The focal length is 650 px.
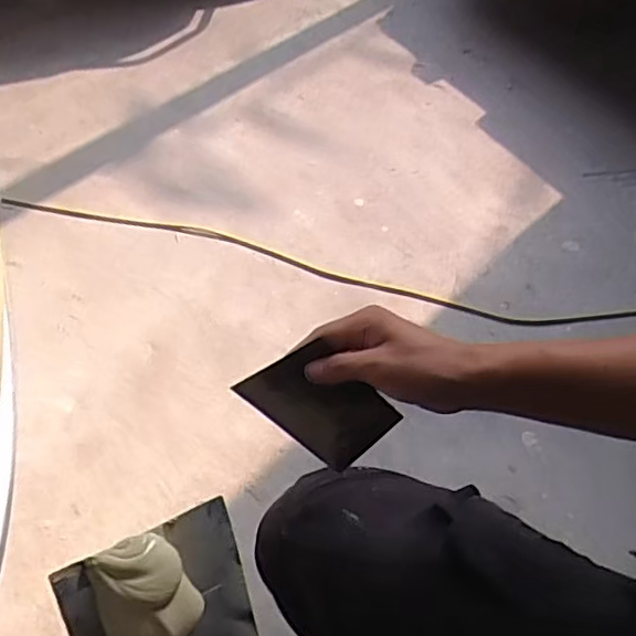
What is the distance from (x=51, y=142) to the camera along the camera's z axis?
1.28 metres

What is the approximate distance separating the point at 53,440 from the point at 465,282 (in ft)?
2.40

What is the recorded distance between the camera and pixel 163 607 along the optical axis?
0.27m

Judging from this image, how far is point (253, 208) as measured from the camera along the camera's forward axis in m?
1.22

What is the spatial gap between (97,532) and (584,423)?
0.66 m

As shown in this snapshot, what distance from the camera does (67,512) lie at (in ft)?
2.88

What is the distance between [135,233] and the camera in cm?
117.5

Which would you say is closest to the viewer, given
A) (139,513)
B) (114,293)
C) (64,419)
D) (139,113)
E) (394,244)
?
(139,513)

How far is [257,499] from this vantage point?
0.91 meters

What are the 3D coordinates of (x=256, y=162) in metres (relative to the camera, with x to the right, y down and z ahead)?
(-0.123, -0.311, 1.298)

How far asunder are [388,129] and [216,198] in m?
0.43

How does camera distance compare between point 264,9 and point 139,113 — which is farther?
point 264,9

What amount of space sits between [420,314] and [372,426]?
613 millimetres

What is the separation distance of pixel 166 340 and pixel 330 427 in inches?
22.89

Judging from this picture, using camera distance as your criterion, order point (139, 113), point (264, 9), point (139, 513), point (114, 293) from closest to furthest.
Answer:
point (139, 513) < point (114, 293) < point (139, 113) < point (264, 9)

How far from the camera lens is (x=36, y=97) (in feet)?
4.43

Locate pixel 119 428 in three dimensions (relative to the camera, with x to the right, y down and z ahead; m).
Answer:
(-0.295, 0.165, 0.964)

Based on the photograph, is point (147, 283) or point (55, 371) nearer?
point (55, 371)

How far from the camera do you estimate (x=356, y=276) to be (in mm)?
1152

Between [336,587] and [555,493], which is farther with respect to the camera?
[555,493]

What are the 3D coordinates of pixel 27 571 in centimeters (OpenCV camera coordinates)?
(-37.0, 32.2, 82.2)

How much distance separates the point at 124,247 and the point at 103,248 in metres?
0.04

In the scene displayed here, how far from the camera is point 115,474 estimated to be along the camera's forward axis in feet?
3.01
